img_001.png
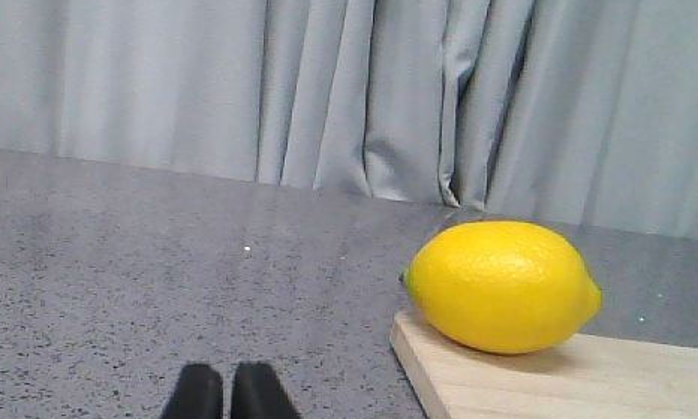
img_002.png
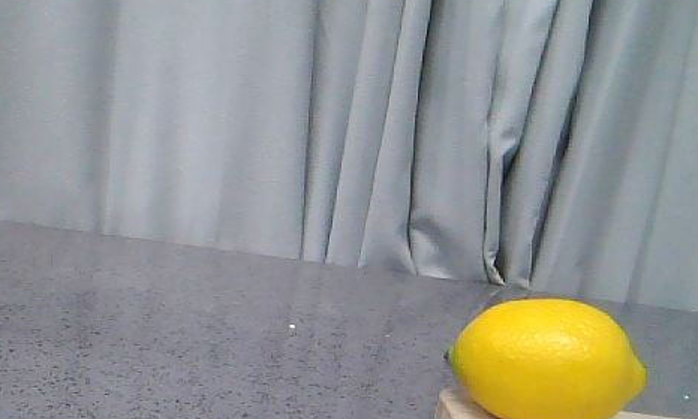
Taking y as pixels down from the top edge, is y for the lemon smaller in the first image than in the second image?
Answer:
yes
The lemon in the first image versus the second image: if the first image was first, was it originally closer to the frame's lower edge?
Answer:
no
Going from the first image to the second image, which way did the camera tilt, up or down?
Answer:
up
